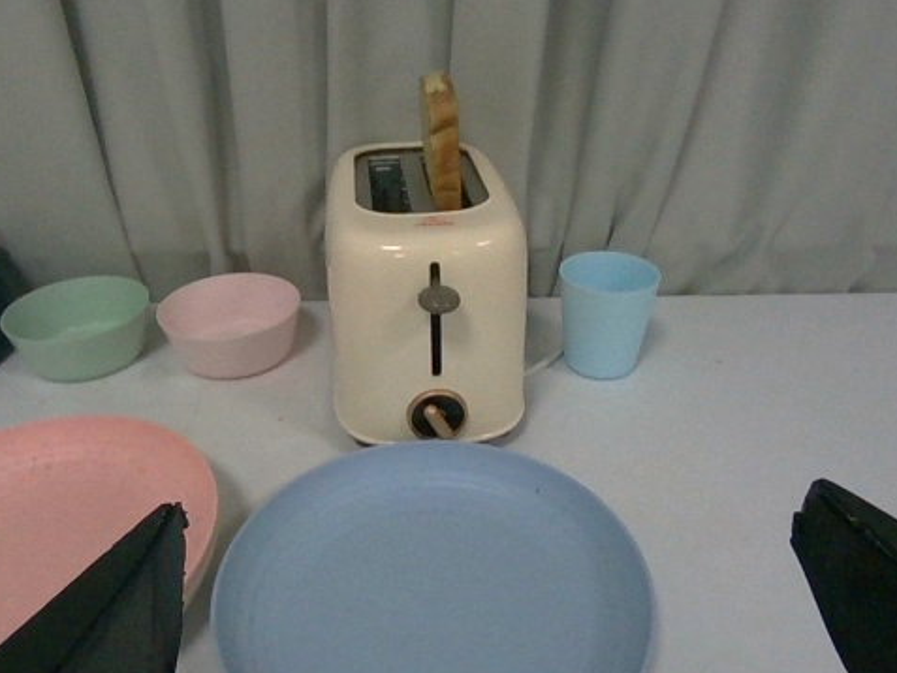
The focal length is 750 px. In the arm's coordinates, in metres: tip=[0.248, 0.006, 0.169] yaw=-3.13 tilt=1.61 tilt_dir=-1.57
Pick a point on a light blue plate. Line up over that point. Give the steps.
Light blue plate: at (433, 608)
Where the gripper would land: below the picture
Error right in the picture ≈ 0.003 m
Error up in the picture ≈ 0.212 m
Picture right, in the arm's axes = (cos(yaw), sin(yaw)) = (cos(-3.13), sin(-3.13)) = (-1.000, -0.012)
Picture up, in the arm's axes = (-sin(yaw), cos(yaw)) = (0.012, -1.000)
Move = error right · picture right + error up · picture up = 0.003 · (-1.000, -0.012) + 0.212 · (0.012, -1.000) = (0.000, -0.212) m
Goal = tip + move = (0.248, 0.006) + (0.000, -0.212) = (0.248, -0.206) m
Distance to move = √(0.000² + (-0.212)²) = 0.212 m
Lined up before moving (within 0.02 m)? 0.212 ≥ 0.02, so no
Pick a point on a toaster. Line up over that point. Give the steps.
Toaster: at (425, 282)
Where the gripper would land: below the picture
Error right in the picture ≈ 0.005 m
Error up in the picture ≈ 0.336 m
Picture right, in the arm's axes = (cos(yaw), sin(yaw)) = (cos(-3.13), sin(-3.13)) = (-1.000, -0.012)
Picture up, in the arm's axes = (-sin(yaw), cos(yaw)) = (0.012, -1.000)
Move = error right · picture right + error up · picture up = 0.005 · (-1.000, -0.012) + 0.336 · (0.012, -1.000) = (-0.001, -0.336) m
Goal = tip + move = (0.248, 0.006) + (-0.001, -0.336) = (0.247, -0.330) m
Distance to move = √((-0.001)² + (-0.336)²) = 0.336 m
Lined up before moving (within 0.02 m)? 0.336 ≥ 0.02, so no
